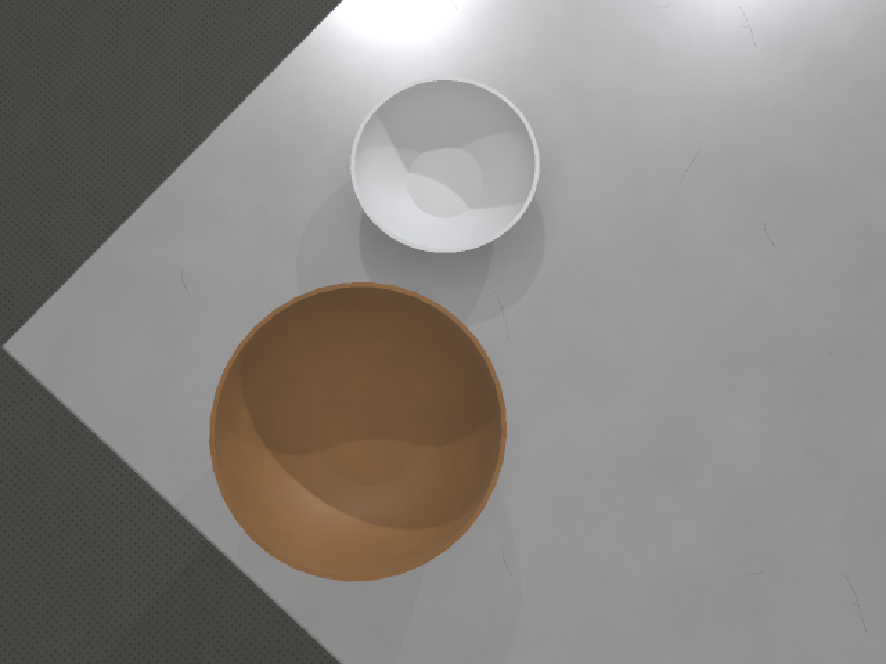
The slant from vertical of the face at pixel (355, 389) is 88°.
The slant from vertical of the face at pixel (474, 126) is 54°.
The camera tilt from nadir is 12°.
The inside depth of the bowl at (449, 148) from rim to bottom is 32 mm.
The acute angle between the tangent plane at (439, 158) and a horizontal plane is 0°.
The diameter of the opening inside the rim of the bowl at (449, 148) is 123 mm.
